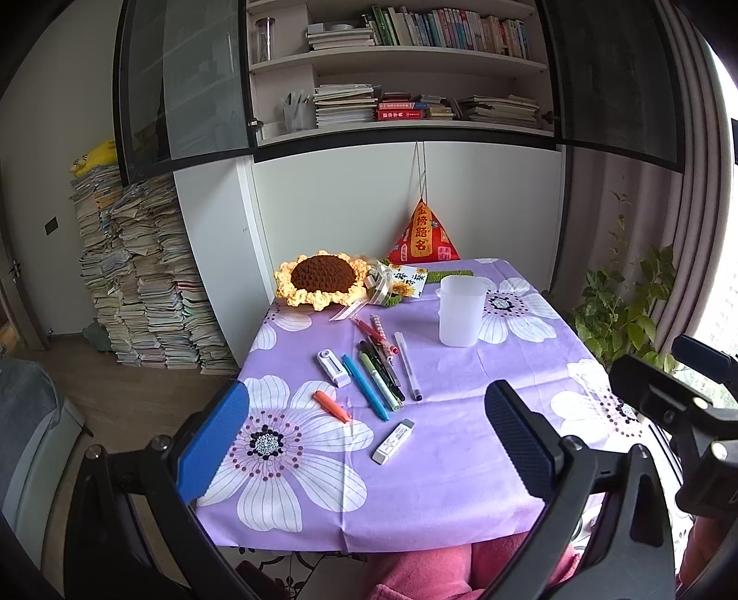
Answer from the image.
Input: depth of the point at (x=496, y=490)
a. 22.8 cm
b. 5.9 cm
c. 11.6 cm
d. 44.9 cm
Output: a.
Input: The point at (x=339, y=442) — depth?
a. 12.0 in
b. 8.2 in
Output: a.
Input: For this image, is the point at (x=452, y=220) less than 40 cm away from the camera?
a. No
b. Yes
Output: a.
